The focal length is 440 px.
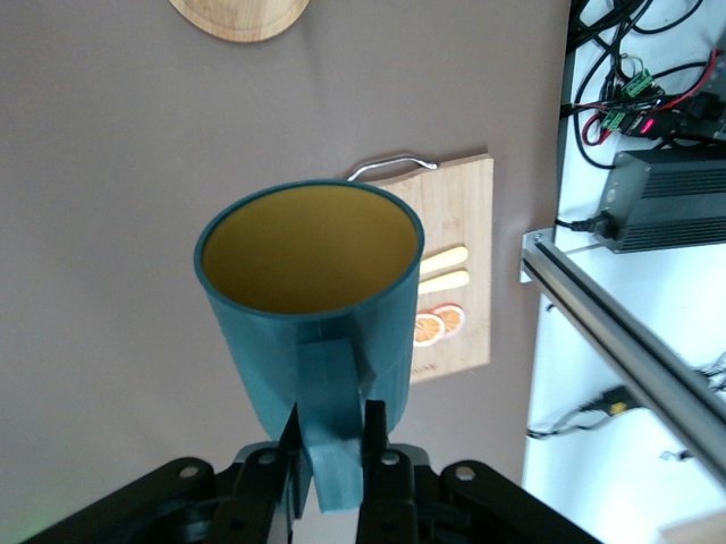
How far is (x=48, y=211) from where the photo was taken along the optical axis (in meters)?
0.433

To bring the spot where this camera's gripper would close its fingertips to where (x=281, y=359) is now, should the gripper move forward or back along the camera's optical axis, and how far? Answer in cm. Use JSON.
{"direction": "back", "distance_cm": 2.7}

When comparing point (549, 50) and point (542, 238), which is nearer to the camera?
point (549, 50)

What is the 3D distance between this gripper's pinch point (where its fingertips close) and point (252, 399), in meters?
0.036

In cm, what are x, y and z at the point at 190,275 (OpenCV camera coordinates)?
(-20.4, -0.1, 50.6)

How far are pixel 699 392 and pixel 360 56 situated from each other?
1.370 feet

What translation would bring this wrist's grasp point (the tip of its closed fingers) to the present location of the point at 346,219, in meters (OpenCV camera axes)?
(0.002, -0.087, 0.024)

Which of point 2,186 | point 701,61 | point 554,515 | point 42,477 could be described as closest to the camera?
point 554,515

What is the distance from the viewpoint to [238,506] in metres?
0.091

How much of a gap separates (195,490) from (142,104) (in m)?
0.397

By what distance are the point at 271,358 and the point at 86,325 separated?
0.481 metres

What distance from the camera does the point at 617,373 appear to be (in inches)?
16.69

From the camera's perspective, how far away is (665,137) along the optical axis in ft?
1.693

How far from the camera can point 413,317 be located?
0.160 meters

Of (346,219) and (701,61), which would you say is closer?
(346,219)

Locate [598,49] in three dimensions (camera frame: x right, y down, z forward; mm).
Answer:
(248, -244, 465)

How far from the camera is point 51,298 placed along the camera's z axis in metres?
0.485

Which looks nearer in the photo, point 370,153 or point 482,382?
point 370,153

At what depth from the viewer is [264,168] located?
1.494 feet

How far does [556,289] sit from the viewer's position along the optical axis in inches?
20.10

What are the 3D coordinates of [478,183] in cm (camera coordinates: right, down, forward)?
(12.6, -10.6, 49.6)

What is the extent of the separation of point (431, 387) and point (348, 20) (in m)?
0.521

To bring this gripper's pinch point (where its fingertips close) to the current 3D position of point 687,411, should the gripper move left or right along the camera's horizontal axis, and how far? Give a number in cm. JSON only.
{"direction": "right", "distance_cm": 26.8}

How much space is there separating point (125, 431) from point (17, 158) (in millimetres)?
394

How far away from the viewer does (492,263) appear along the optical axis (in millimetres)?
582

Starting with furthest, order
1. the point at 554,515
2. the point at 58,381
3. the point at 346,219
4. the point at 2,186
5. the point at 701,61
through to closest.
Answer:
the point at 58,381 → the point at 701,61 → the point at 2,186 → the point at 346,219 → the point at 554,515
